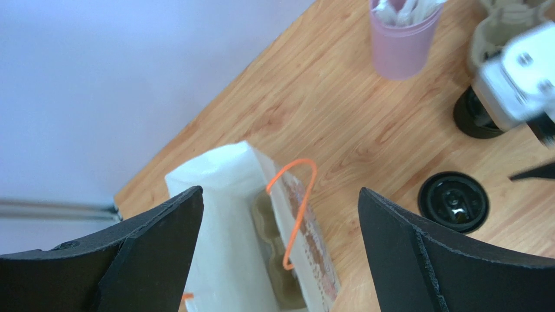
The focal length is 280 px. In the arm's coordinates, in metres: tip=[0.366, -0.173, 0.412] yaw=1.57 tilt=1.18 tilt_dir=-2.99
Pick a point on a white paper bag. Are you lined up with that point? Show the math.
White paper bag: pixel (228, 247)
Where the gripper would land if lowered straight down: (354, 227)
Error right in the picture ≈ -0.164 m
Error up in the picture ≈ -0.035 m
Picture right, in the arm's axes = (cos(yaw), sin(yaw)) = (cos(1.57), sin(1.57)) = (0.001, 1.000)
Picture up, in the arm's axes = (-sin(yaw), cos(yaw)) = (-1.000, 0.001)
Move = error right × picture right + error up × picture up = -0.164 × (0.001, 1.000) + (-0.035) × (-1.000, 0.001) = (0.035, -0.164) m
Target = tip + move = (0.366, -0.173) + (0.035, -0.164) = (0.401, -0.337) m
Distance to move = √(0.035² + (-0.164)²) = 0.168 m
Lined up (within 0.02 m)? 0.168 ≥ 0.02, so no
